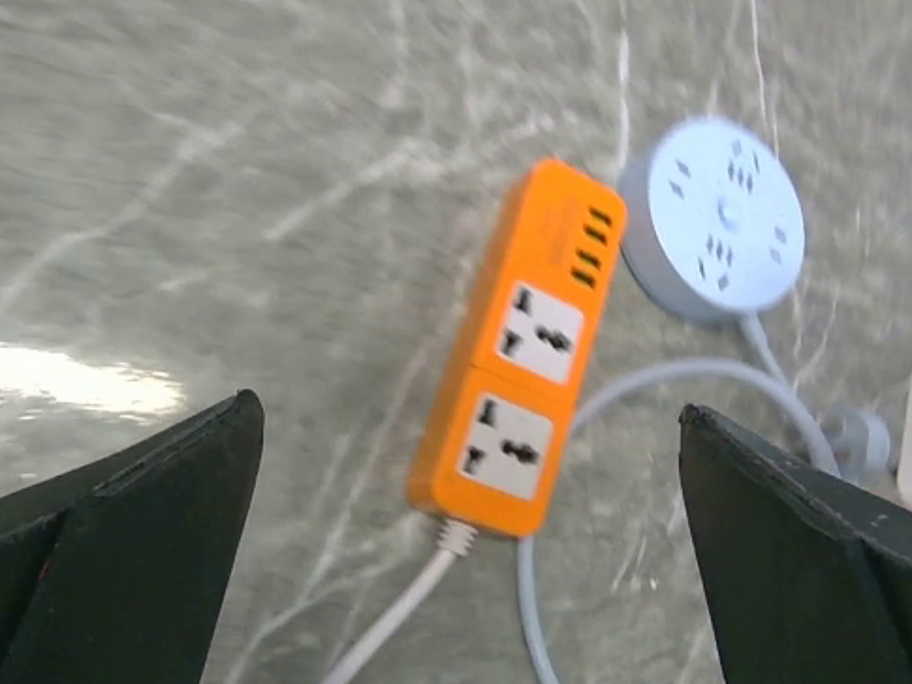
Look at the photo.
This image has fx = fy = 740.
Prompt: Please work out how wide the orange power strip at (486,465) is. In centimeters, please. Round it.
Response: 5

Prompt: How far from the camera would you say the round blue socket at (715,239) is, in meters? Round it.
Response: 0.36

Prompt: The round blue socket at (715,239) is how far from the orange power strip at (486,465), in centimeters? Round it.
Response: 16

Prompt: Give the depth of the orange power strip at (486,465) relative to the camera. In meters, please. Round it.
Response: 0.28

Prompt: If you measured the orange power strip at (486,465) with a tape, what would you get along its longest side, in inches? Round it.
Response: 6

